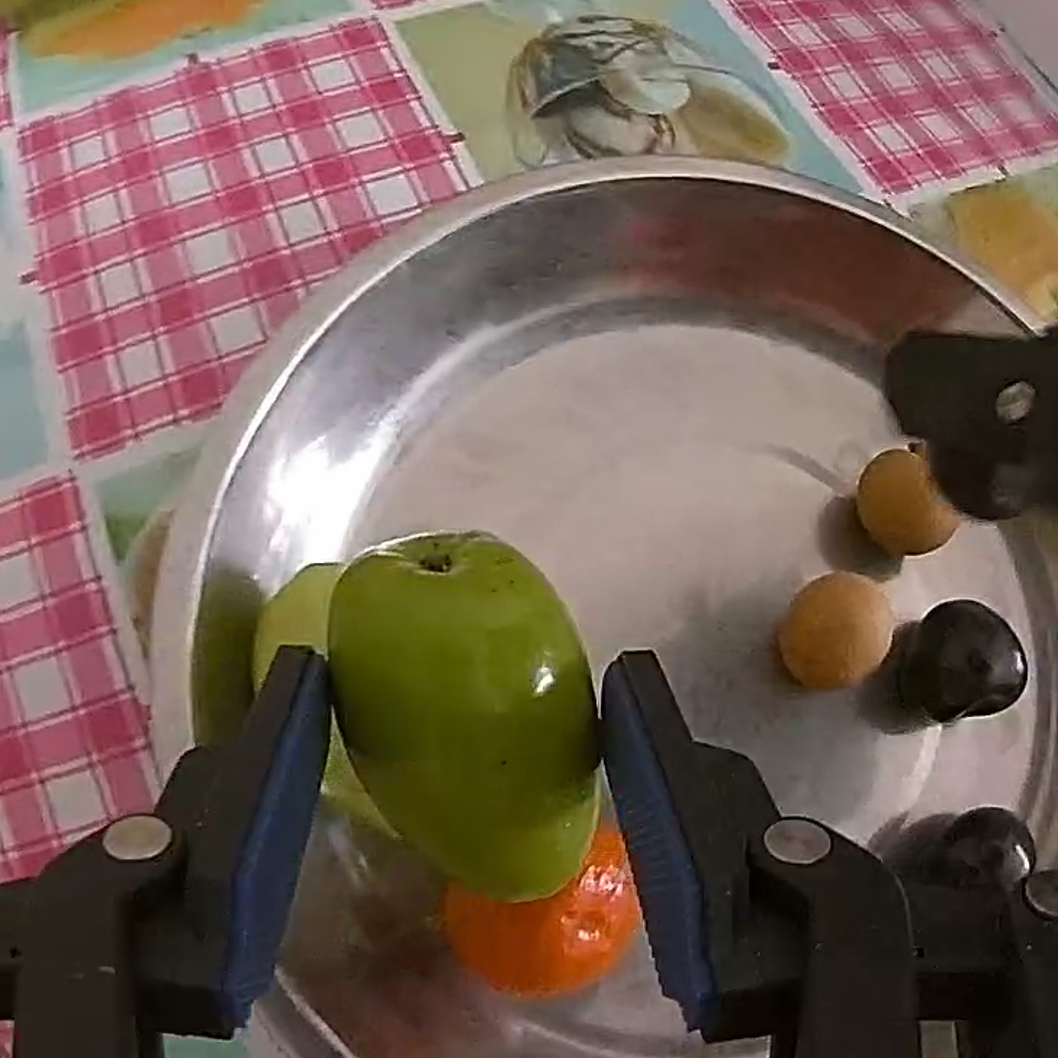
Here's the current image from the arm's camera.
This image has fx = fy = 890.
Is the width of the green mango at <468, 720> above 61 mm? No
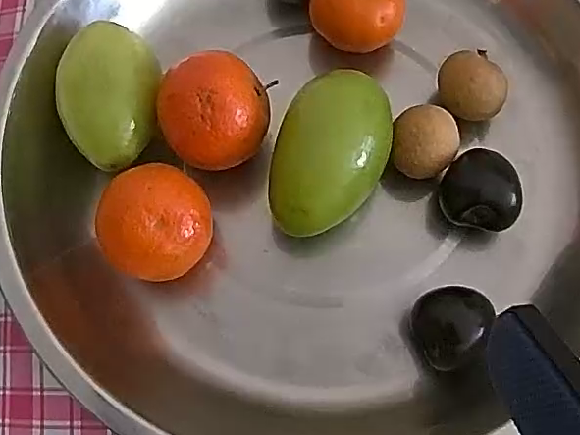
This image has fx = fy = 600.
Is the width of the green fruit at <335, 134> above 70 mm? No
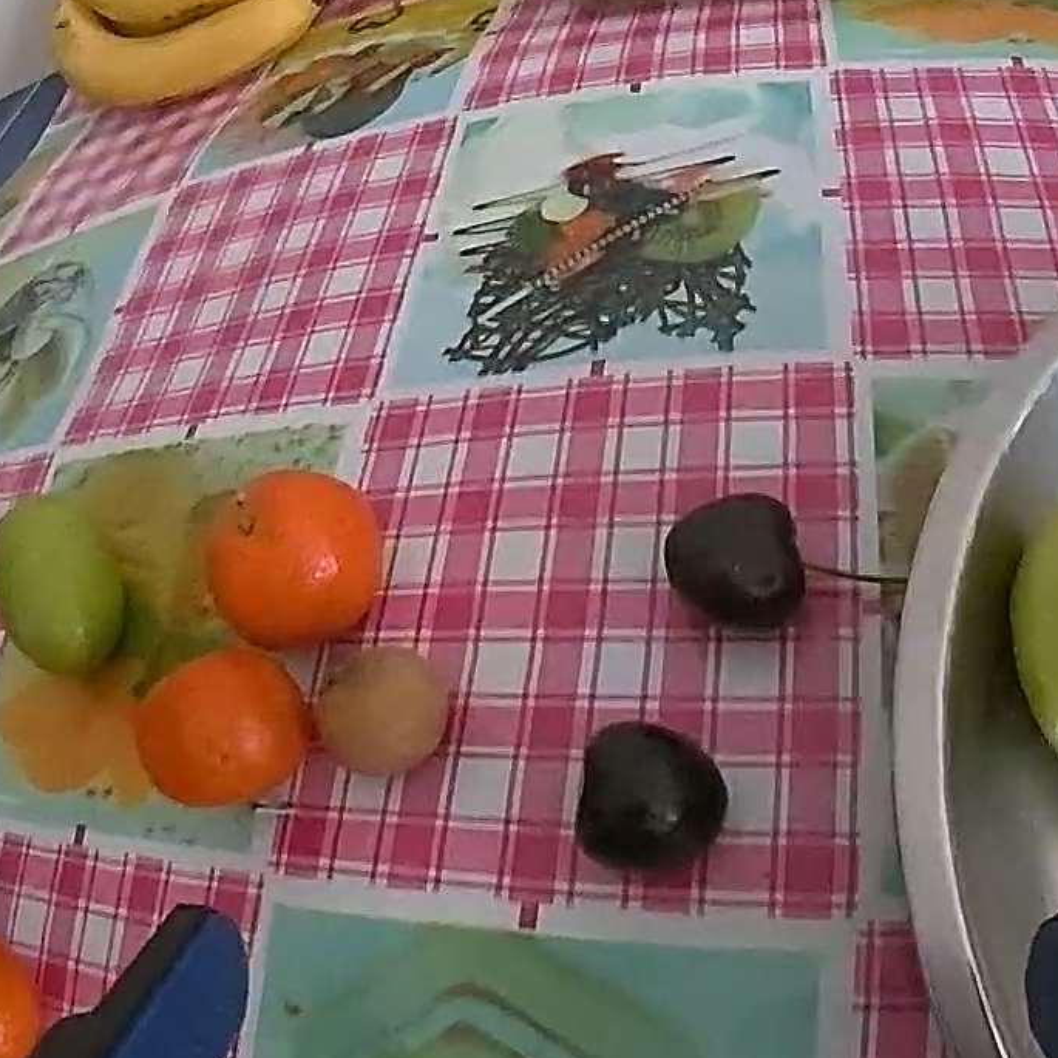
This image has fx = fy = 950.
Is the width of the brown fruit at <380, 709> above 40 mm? No
